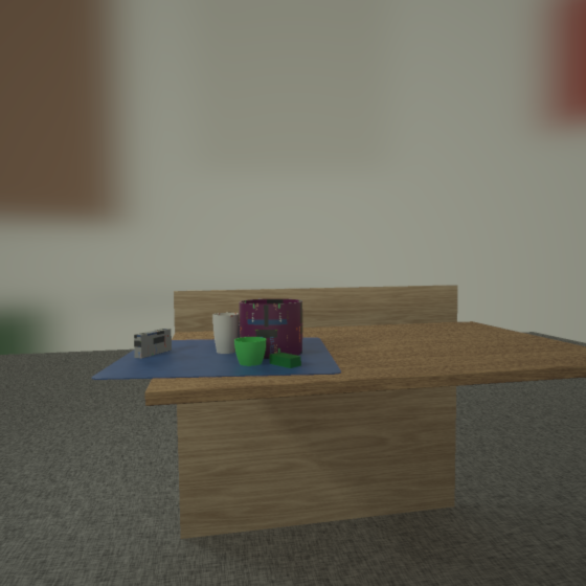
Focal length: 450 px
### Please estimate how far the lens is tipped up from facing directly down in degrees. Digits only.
86

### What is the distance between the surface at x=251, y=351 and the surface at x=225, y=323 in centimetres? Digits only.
16.6

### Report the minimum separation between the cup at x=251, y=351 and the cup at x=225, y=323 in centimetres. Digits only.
9.1

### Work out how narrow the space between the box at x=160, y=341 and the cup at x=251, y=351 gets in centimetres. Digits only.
23.8

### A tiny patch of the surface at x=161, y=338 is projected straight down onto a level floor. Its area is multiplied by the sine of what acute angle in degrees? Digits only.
0

